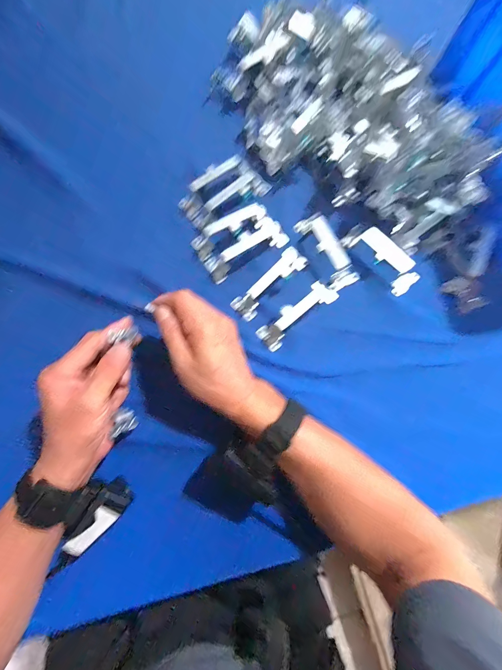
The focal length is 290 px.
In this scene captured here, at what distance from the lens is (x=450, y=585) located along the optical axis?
225 mm

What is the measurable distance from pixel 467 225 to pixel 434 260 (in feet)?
0.176

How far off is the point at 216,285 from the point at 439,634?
361 millimetres

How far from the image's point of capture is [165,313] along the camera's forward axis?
29.3 centimetres

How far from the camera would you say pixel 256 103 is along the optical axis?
15.94 inches

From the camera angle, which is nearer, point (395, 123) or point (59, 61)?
point (395, 123)

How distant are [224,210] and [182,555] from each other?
41.7 cm

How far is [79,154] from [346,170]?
52.1cm

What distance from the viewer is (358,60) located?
380mm

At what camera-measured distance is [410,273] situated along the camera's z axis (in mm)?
376

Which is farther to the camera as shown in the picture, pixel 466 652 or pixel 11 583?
pixel 11 583

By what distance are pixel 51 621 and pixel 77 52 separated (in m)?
0.842

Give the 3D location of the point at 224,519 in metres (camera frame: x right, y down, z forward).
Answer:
(-0.032, 0.223, 0.353)

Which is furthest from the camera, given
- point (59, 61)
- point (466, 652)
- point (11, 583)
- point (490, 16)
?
point (59, 61)

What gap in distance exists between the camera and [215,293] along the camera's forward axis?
36.9 centimetres

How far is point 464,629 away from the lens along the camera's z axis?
19.9cm

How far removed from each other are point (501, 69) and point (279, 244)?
0.330 m

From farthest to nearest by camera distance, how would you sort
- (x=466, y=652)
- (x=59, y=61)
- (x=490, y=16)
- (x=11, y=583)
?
(x=59, y=61)
(x=490, y=16)
(x=11, y=583)
(x=466, y=652)

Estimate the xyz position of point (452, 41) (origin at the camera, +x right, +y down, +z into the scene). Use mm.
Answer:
(272, -396, 394)

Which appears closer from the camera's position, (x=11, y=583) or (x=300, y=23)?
(x=11, y=583)

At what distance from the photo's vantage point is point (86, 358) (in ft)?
0.904

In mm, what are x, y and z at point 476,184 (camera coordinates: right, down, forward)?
(265, -176, 343)

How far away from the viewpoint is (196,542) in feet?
1.122
